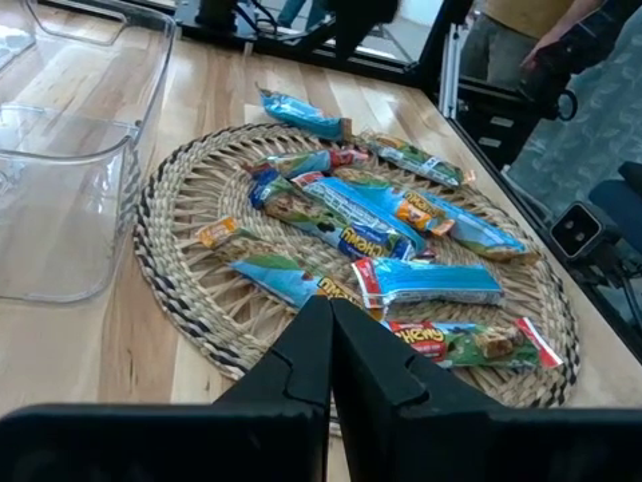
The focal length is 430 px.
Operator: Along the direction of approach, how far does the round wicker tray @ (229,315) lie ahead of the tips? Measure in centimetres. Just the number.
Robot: 12.7
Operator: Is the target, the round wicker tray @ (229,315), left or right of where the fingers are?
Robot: left
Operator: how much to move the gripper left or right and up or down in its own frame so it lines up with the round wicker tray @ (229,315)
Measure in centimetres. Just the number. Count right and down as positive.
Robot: [-5.0, 6.8]
